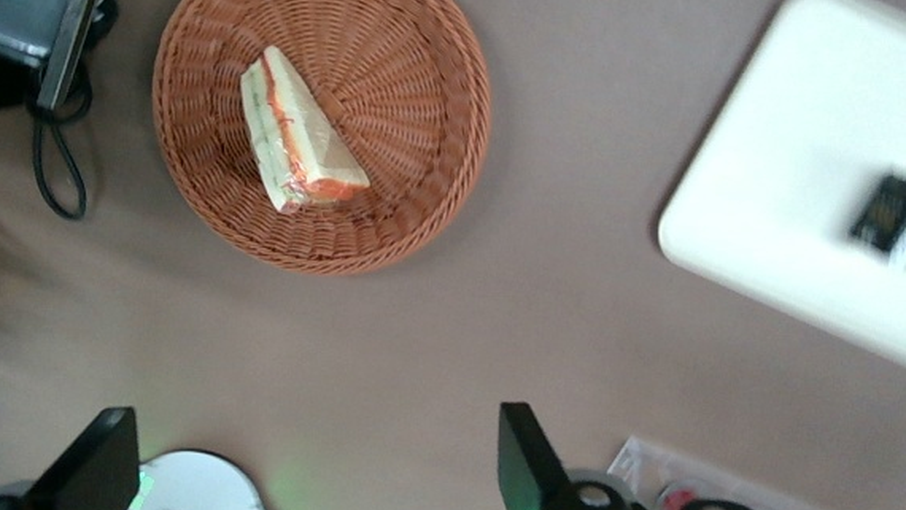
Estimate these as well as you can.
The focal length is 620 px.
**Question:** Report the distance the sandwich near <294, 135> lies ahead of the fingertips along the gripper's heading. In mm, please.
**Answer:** roughly 346 mm

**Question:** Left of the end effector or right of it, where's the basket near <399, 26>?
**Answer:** right

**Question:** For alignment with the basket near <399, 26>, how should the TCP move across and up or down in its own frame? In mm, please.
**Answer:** 13 mm to the right and 148 mm up

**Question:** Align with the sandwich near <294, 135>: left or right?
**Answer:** left

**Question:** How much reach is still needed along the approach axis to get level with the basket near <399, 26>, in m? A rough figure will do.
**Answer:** roughly 0.42 m

